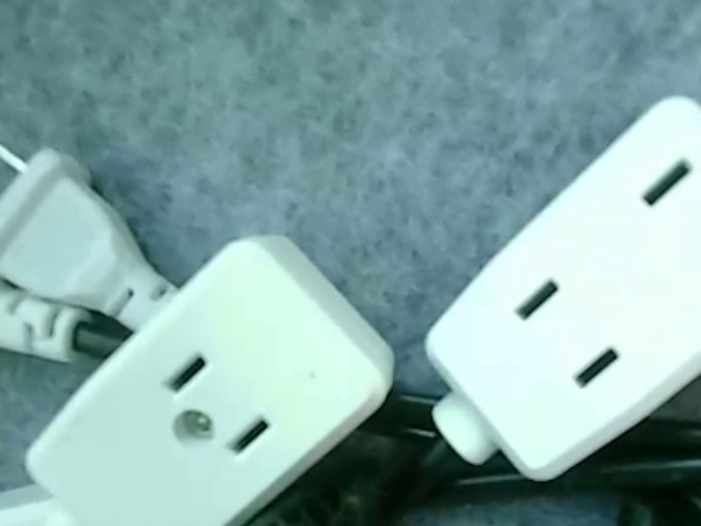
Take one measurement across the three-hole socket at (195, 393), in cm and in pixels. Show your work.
True size ≈ 3.7 cm
Opposite edges: (136, 333), (285, 487)
Apparent size = √((285 − 136)² + (487 − 333)²) = 214 px
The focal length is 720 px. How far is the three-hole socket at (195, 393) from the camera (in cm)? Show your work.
Depth = focal length × true size / apparent size = 720 × 3.7 / 214 = 12.4 cm
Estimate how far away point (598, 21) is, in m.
0.14
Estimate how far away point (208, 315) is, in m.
0.12
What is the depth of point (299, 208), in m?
0.16
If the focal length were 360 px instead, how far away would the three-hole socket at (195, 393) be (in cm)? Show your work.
Depth = focal length × true size / apparent size = 360 × 3.7 / 214 = 6.2 cm
